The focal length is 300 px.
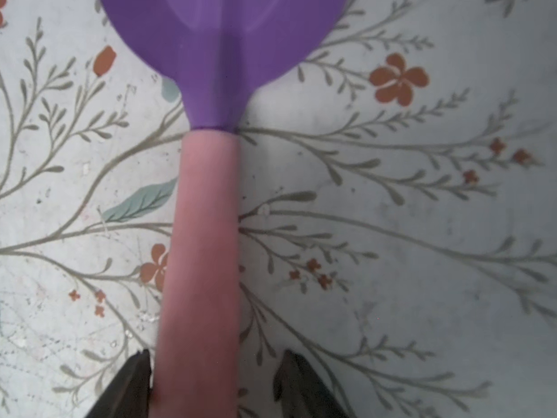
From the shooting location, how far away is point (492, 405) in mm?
104

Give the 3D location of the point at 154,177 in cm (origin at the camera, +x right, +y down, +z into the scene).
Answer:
(-4.2, -1.0, 9.5)

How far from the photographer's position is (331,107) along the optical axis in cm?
9.5

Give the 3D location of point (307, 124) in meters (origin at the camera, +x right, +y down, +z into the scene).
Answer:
(0.008, -0.024, 0.095)

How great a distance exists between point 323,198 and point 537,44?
0.068 meters

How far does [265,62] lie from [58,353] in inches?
4.66

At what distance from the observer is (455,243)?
0.328 feet

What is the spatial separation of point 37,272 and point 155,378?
0.061 m

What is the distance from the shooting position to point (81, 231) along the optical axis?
9.5 cm

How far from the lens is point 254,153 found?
95mm

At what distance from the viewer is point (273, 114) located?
0.095 metres

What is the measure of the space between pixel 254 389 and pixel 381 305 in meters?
0.048

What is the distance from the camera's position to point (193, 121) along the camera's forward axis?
9.0 centimetres

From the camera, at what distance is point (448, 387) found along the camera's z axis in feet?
0.338

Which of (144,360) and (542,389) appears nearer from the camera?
(144,360)

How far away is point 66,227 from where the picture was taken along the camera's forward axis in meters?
0.094

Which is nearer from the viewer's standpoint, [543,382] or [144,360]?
[144,360]

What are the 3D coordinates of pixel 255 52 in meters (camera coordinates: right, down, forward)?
(-0.008, -0.045, 0.091)

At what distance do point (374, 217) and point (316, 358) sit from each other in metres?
0.045

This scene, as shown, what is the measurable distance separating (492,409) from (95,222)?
0.134 metres
